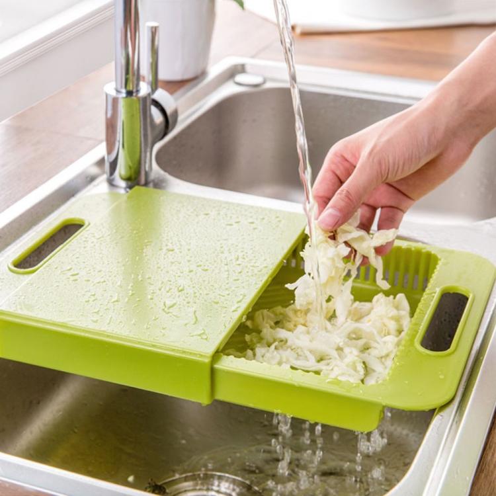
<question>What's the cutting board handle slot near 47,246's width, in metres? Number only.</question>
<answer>0.02</answer>
